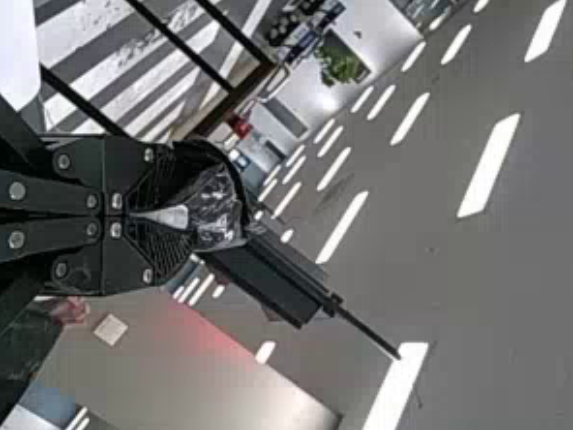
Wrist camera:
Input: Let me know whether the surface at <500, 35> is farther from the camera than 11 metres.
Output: Nope
